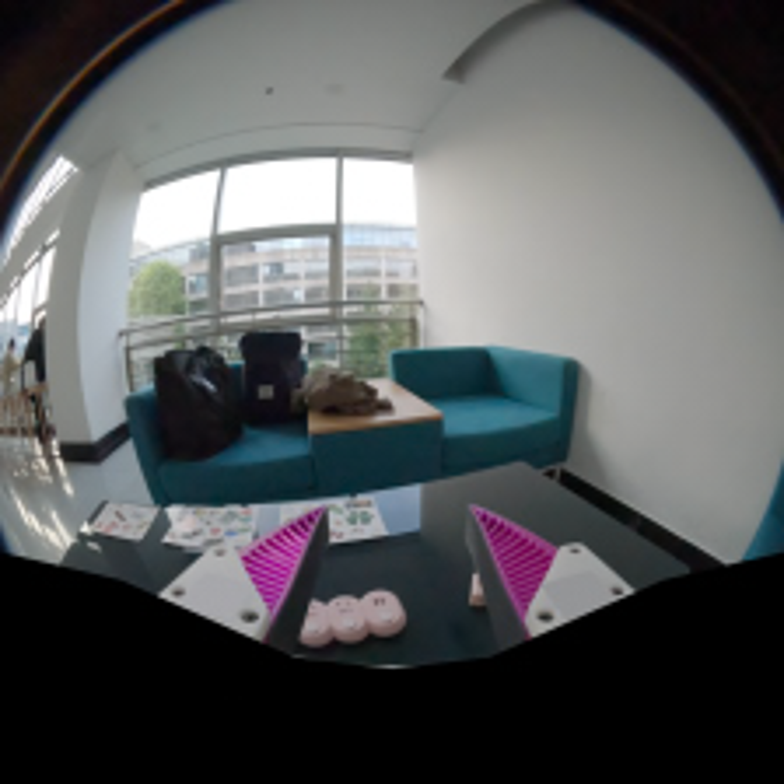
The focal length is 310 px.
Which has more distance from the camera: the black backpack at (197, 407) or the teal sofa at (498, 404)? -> The teal sofa.
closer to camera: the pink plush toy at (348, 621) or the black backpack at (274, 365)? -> The pink plush toy.
